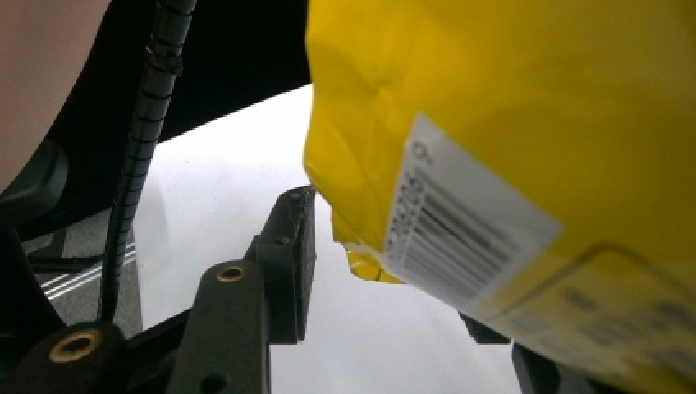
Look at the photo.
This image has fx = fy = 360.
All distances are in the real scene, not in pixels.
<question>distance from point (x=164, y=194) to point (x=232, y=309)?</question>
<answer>11.7 inches</answer>
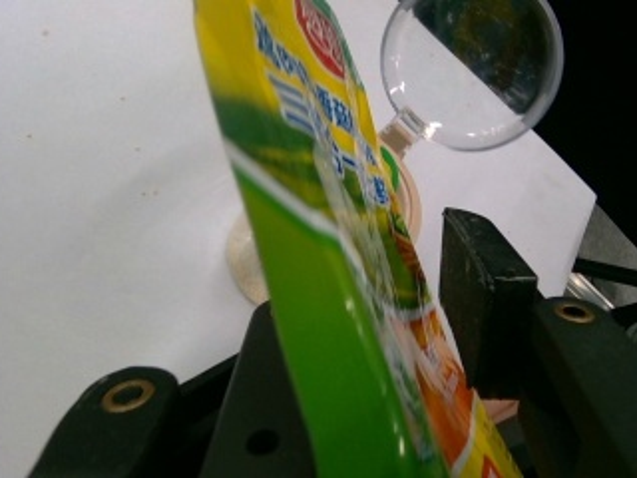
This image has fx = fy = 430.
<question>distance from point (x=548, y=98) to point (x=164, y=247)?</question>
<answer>8.4 inches</answer>
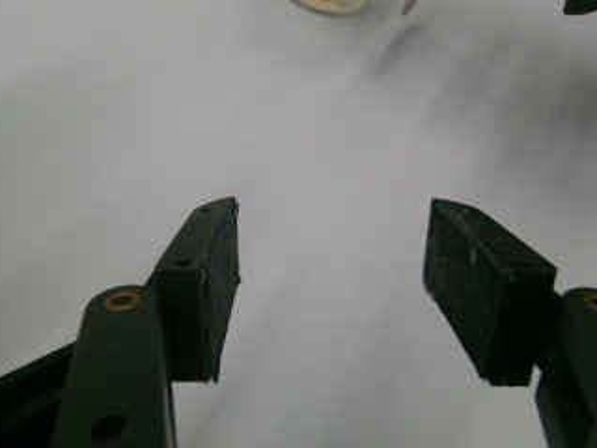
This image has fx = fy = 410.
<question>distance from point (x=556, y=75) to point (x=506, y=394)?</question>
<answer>10.7 inches</answer>
